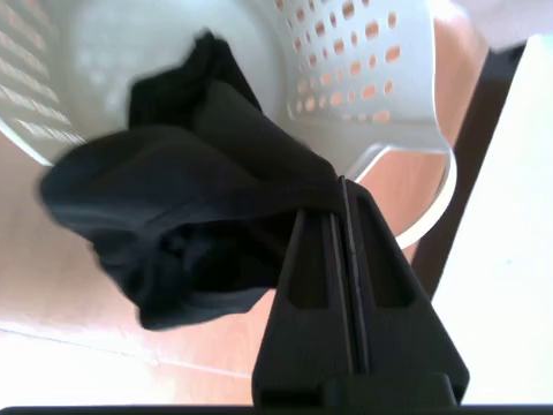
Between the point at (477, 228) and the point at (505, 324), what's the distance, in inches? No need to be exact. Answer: roughly 7 inches
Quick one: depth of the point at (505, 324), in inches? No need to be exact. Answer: roughly 22 inches
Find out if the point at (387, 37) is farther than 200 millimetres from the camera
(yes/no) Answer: yes
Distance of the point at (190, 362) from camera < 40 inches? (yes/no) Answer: yes
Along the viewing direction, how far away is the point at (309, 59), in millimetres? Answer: roughly 552 millimetres
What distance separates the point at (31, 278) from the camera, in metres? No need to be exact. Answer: roughly 0.56 metres
